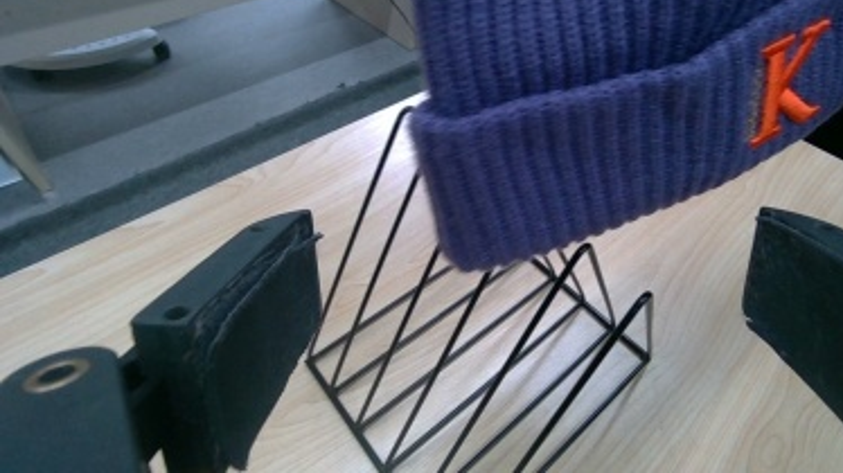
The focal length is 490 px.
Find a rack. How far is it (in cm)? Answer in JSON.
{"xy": [456, 406], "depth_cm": 32.6}
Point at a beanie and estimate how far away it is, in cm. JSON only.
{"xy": [639, 55], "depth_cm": 13.8}
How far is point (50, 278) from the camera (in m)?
0.375
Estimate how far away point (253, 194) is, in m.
0.449
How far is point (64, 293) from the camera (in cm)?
36.7
